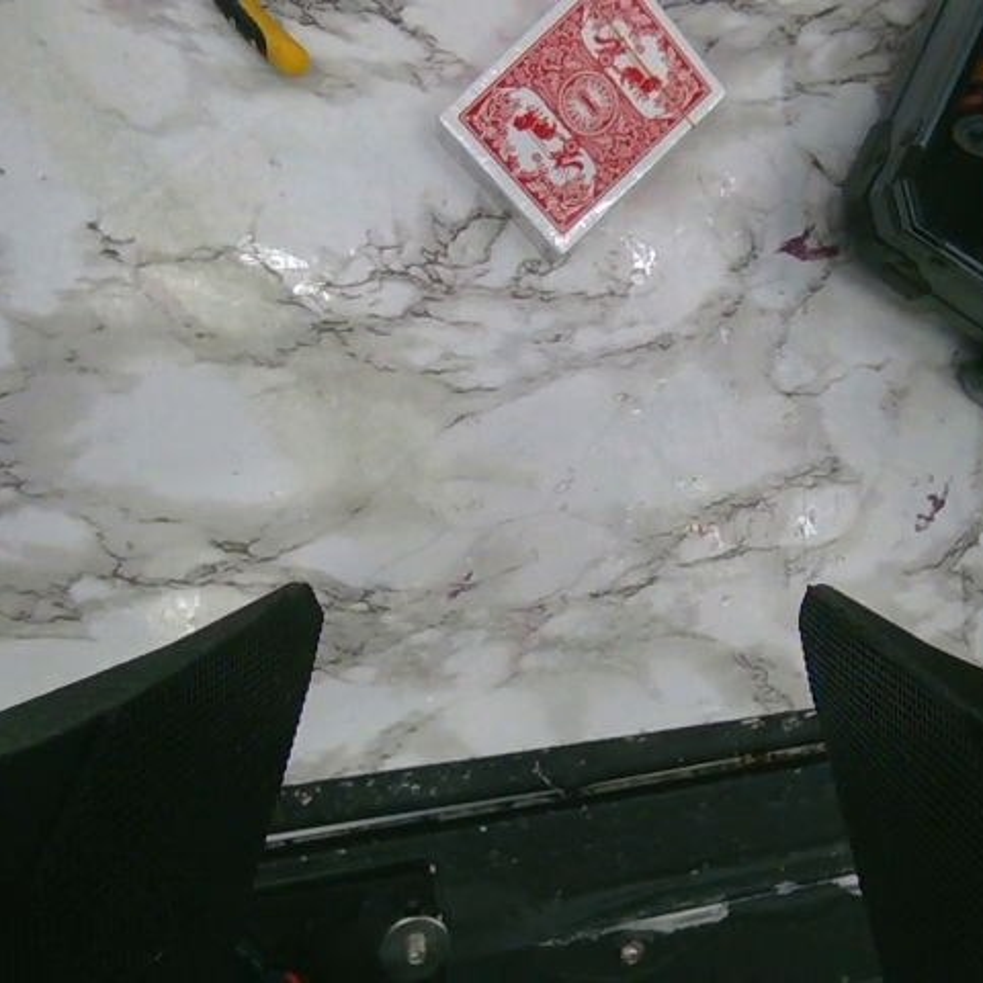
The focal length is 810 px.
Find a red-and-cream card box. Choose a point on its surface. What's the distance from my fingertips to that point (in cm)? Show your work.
Where the fingertips would meet: pixel (558, 603), depth: about 14.9 cm
Red-and-cream card box: pixel (603, 87), depth: about 29.2 cm
Ahead = object depth - fingertip depth = 29.2 - 14.9 = 14.3 cm
Right of the fingertips: about 1.0 cm
Down from the fingertips: about -17.0 cm
Straight-line distance = sqrt(ahead^2 + right^2 + down^2) = sqrt(14.3^2 + 1.0^2 + (-17.0)^2) = 22.2 cm
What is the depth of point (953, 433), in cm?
37.0
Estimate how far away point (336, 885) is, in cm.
33.4
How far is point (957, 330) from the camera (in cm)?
36.2
